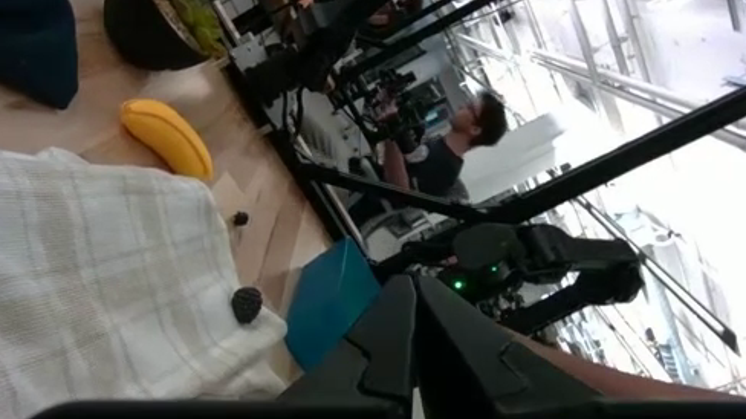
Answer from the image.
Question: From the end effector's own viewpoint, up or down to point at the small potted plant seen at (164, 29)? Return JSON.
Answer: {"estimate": "up"}

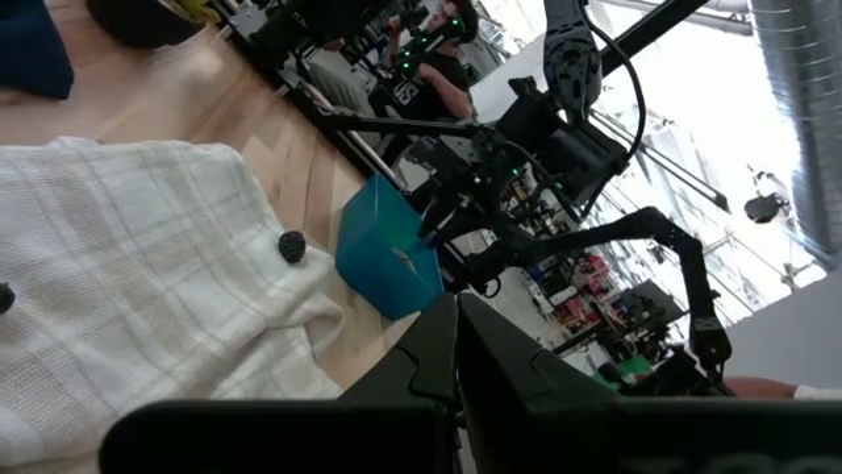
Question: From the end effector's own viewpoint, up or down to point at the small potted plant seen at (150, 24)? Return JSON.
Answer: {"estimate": "up"}

